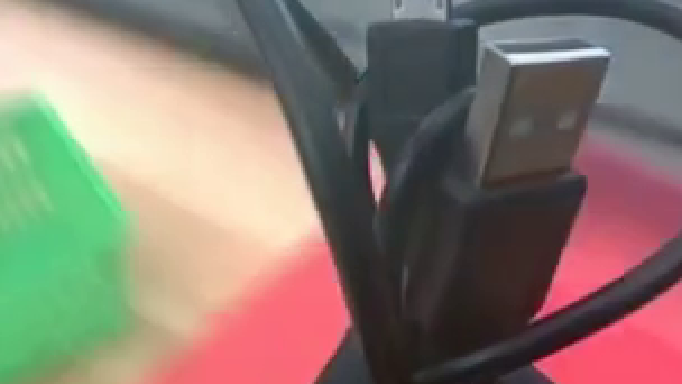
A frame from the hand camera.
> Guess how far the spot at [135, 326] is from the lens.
30.8 cm
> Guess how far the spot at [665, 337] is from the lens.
27.4 cm
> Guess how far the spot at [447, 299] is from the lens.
8.1 cm
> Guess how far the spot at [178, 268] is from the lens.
33.4 cm
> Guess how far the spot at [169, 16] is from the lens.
48.7 cm
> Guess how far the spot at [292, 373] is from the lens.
28.1 cm
